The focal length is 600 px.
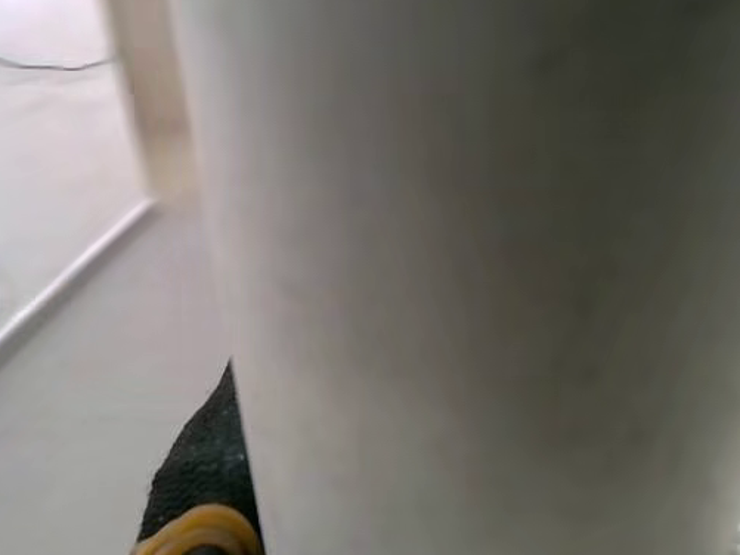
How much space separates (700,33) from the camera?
2.47 inches

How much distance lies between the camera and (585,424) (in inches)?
2.71

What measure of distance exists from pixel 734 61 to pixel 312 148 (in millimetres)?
47

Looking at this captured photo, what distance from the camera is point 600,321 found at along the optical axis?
0.066 metres

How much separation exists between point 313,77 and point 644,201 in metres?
0.038

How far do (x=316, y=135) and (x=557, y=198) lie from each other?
0.086 ft

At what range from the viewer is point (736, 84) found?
64 millimetres

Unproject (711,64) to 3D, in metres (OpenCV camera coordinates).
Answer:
(0.037, -0.023, 0.064)

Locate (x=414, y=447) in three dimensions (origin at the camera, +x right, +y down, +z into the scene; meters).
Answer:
(0.005, 0.020, 0.072)

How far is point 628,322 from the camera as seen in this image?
65mm

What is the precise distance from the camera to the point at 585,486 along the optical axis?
0.234 ft

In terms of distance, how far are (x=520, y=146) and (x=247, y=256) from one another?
33mm

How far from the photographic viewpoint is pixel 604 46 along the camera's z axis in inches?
2.29

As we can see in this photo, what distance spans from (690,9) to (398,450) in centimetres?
5.9

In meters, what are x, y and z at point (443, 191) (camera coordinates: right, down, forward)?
(0.008, -0.009, 0.062)

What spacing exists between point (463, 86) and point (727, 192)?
0.111 feet

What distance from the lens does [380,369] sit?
0.228ft

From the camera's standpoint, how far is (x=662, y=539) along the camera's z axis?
0.073 meters
